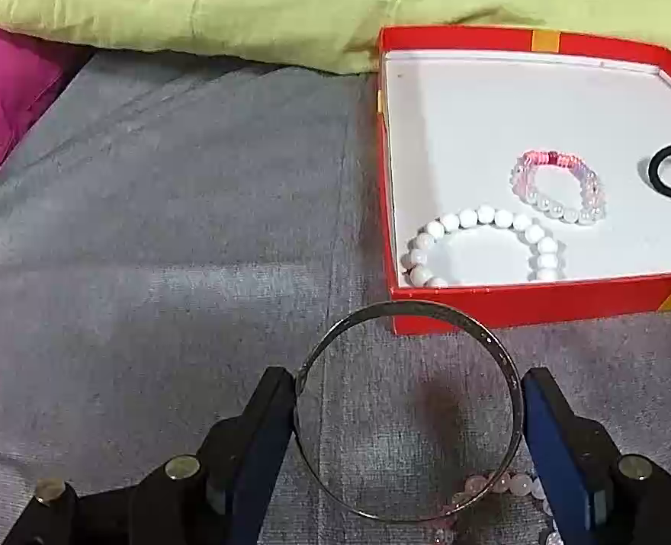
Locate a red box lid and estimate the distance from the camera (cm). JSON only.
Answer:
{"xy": [593, 302], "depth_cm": 16.9}

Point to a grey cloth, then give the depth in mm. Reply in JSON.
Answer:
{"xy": [136, 229], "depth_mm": 252}

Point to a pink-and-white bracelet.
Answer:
(557, 182)

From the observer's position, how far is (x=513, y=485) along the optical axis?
13.9 centimetres

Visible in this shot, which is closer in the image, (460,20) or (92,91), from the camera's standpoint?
(460,20)

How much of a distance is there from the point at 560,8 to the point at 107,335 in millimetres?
426

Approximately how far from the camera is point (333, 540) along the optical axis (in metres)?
0.136

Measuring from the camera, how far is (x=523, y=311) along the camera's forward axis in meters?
0.174

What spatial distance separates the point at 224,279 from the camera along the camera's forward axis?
0.221 m

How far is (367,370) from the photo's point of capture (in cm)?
18.1

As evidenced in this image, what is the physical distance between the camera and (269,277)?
219 mm

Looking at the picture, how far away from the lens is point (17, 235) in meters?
0.261

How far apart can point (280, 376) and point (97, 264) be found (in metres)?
0.171

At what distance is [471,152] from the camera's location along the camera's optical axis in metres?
0.258

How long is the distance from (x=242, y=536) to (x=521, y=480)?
0.106 metres

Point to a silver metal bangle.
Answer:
(406, 412)

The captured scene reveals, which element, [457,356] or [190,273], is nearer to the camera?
[457,356]

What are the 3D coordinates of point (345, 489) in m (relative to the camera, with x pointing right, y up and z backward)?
(0.001, -0.074, -0.148)

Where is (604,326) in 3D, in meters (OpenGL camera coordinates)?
(0.113, -0.024, -0.175)

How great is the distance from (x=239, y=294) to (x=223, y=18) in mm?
229

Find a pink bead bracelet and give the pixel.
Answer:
[496,543]

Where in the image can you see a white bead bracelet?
(483, 242)

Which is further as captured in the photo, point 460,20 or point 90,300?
point 460,20
